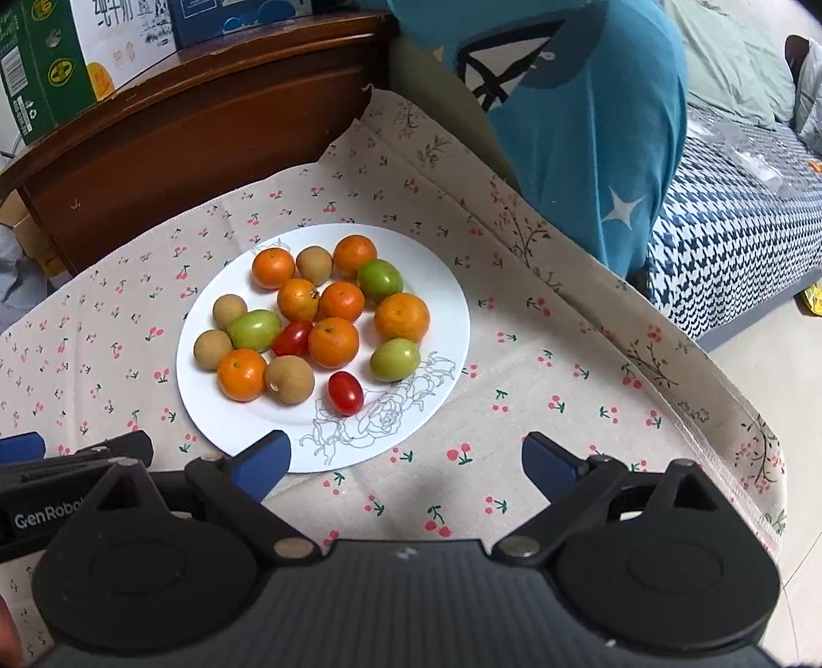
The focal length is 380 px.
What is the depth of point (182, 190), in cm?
36.5
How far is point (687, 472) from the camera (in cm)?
7.1
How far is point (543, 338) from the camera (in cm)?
24.9
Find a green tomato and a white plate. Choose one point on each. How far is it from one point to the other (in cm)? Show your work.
Green tomato: at (395, 360), depth ≈ 21.9 cm
White plate: at (327, 441), depth ≈ 20.6 cm
Difference in the image plane ≈ 5.9 cm
Depth difference = 21.9 - 20.6 = 1.3 cm
Distance = √(difference in the image plane² + depth difference²) = √(5.9² + 1.3²) = 6.0 cm
